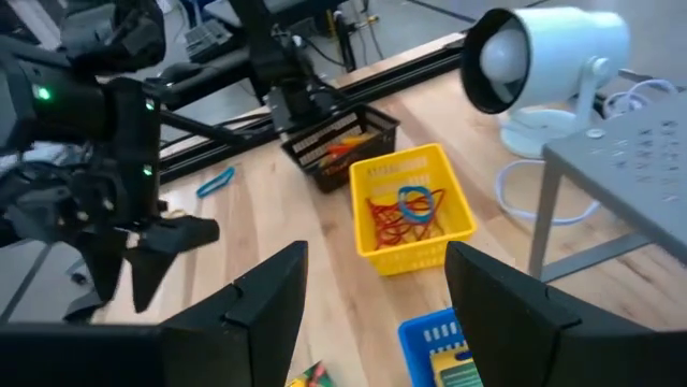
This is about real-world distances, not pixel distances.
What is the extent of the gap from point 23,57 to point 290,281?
0.880 ft

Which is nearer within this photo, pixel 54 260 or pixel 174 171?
pixel 174 171

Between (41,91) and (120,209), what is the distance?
3.65 inches

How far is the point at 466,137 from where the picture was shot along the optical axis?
20.56 inches

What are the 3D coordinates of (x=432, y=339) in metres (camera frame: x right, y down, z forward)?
(0.070, 0.114, 0.275)

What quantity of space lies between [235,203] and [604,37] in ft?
1.709

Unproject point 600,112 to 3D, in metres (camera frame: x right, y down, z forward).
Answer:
(0.338, -0.107, 0.454)

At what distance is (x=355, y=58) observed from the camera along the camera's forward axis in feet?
5.149

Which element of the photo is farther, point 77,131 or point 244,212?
point 244,212

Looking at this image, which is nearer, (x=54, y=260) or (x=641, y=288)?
(x=641, y=288)

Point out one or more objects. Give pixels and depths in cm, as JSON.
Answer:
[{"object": "yellow tray", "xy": [413, 210], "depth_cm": 42.2}]

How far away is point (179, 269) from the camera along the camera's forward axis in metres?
0.480

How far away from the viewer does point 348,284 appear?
15.07 inches

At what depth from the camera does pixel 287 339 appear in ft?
0.270

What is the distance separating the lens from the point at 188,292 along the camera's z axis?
0.441 m

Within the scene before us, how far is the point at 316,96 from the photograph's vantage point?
0.682 m

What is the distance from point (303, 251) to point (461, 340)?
0.233m

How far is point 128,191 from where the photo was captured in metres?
0.271
